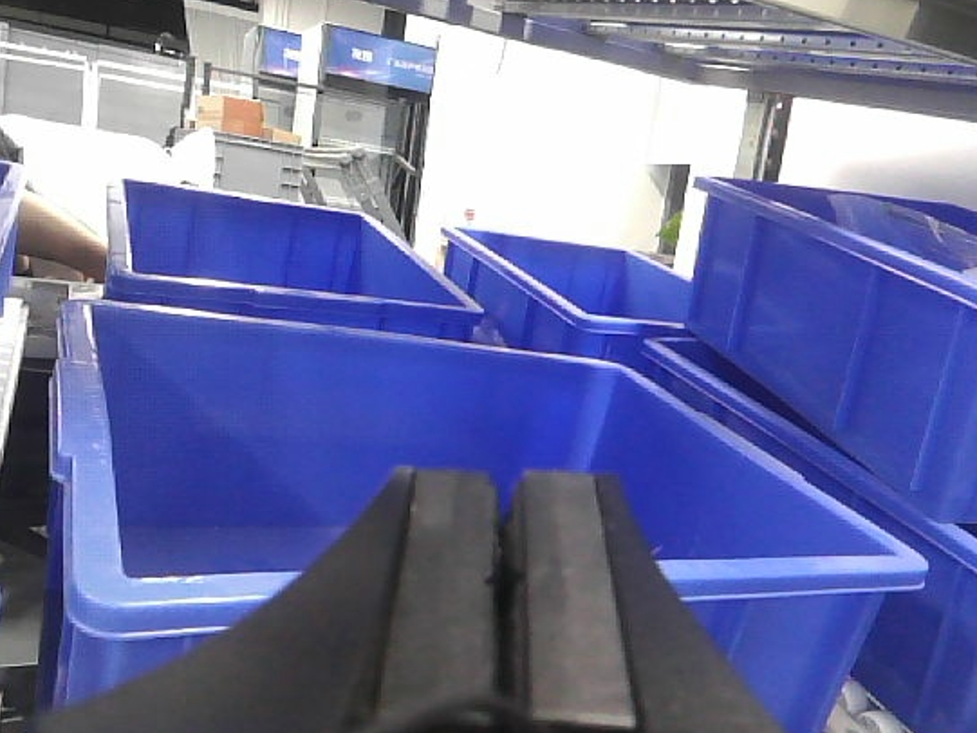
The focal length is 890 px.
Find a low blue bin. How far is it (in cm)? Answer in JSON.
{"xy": [939, 376], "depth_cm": 63.6}
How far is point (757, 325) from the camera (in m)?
0.863
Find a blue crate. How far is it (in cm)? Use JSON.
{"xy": [188, 246], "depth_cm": 121.7}
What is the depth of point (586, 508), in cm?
11.1
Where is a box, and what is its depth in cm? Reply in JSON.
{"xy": [970, 656], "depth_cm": 60.8}
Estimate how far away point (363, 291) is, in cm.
122.6
